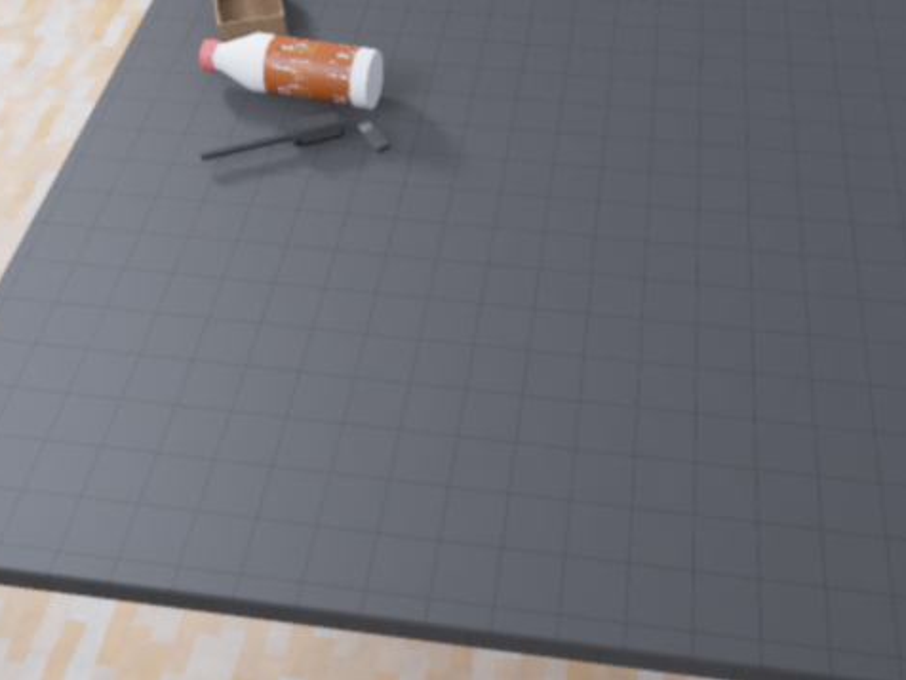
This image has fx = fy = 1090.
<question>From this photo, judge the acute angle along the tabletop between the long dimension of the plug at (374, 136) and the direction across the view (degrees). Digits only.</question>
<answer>58</answer>
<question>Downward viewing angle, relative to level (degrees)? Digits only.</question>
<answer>51</answer>
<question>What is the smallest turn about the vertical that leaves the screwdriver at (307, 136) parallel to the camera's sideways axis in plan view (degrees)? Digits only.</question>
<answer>18</answer>
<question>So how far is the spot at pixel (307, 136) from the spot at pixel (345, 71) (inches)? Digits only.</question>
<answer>3</answer>
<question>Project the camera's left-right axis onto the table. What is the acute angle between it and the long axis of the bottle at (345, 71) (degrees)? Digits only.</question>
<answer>15</answer>
